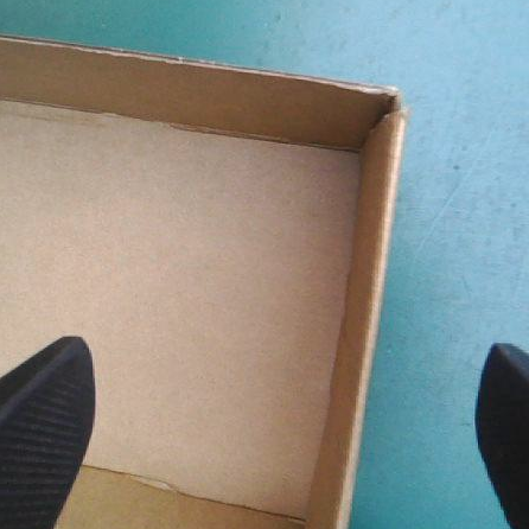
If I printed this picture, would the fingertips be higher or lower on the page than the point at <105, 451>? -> higher
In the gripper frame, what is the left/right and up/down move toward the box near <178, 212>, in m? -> 0.052 left, 0.022 down
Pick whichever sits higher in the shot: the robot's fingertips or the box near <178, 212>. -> the box near <178, 212>
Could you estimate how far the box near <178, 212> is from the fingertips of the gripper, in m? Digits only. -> 0.179
